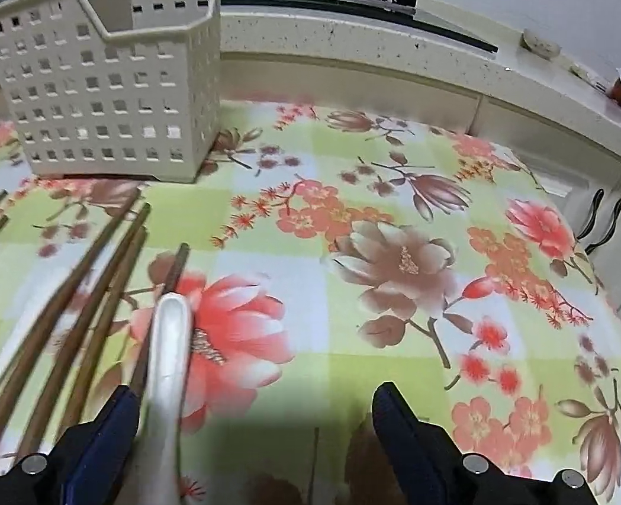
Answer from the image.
**Question:** Tell me the distance from the viewpoint to the spot at pixel <159, 482>. (Unit: mm)
**Answer:** 101 mm

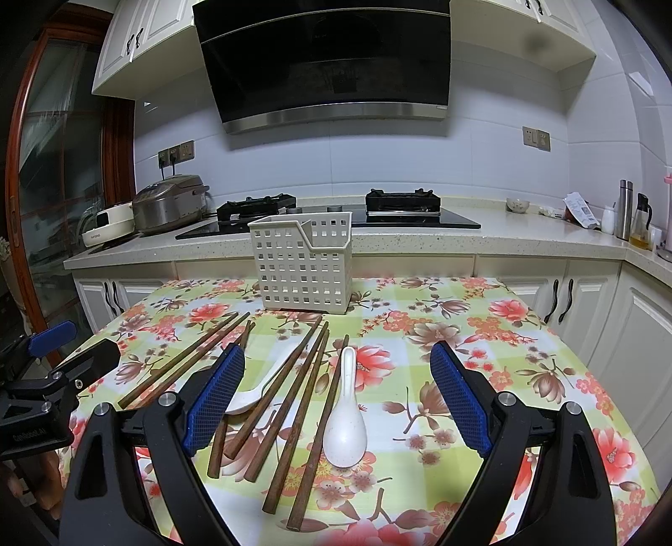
**Question:** Tell me the distance from the viewpoint to the spot at pixel <245, 229>. (Unit: mm)
**Answer:** 610 mm

